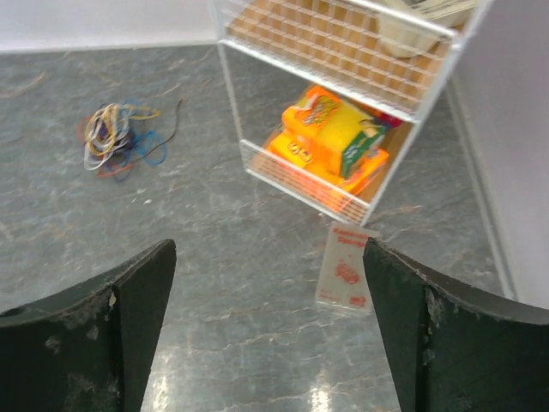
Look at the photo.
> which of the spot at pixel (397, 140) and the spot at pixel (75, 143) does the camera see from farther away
The spot at pixel (75, 143)
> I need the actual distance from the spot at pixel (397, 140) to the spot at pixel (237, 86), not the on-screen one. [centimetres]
Approximately 30.5 centimeters
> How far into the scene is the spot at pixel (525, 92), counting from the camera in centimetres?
Approximately 43.6 centimeters
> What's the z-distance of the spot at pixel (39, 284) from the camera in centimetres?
Approximately 47.1 centimeters
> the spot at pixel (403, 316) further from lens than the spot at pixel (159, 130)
Nope
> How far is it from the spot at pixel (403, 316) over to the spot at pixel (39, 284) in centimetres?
Approximately 52.7 centimeters
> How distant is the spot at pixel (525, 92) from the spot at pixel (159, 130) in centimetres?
Approximately 54.7 centimeters
